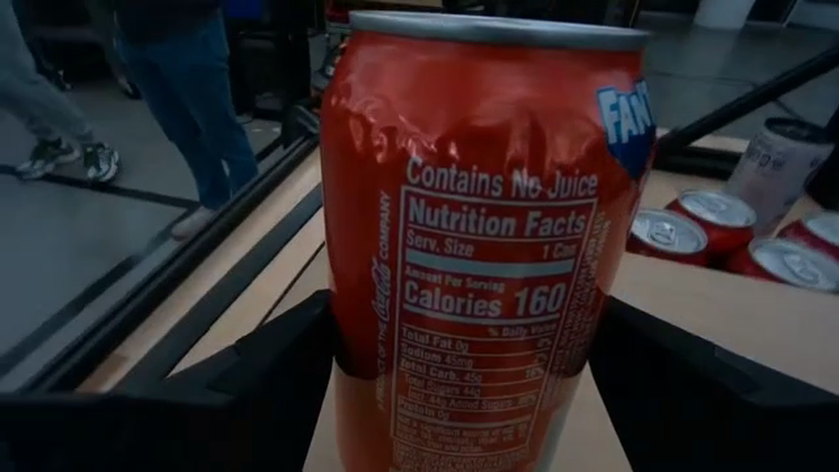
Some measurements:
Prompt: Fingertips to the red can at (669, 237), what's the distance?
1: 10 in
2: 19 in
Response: 1: 10 in

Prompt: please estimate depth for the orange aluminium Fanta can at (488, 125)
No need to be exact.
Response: 2 in

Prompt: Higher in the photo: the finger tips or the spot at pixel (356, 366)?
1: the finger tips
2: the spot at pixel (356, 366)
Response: 1: the finger tips

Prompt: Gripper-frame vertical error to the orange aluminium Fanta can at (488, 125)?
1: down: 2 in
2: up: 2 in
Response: 2: up: 2 in

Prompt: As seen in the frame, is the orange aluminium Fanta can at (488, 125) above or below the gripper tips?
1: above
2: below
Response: 1: above

